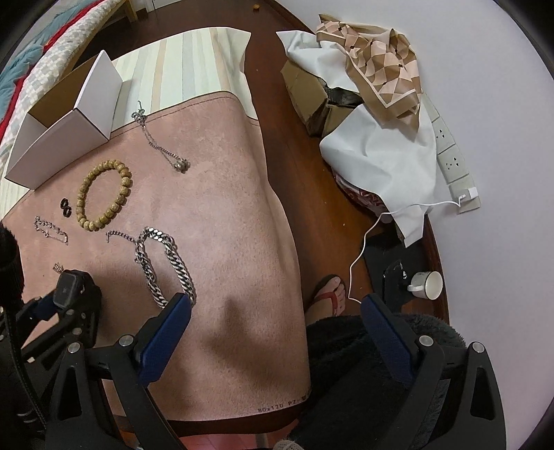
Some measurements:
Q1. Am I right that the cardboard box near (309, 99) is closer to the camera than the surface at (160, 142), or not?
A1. No.

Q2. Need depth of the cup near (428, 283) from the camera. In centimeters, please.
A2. Its depth is about 51 centimeters.

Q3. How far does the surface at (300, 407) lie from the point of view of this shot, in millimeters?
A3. The surface at (300, 407) sits about 151 millimeters away.

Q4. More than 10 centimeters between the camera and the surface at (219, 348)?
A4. Yes.

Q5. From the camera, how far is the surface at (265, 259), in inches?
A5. 7 inches, roughly.

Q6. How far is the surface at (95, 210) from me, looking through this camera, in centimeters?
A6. 16 centimeters, roughly.

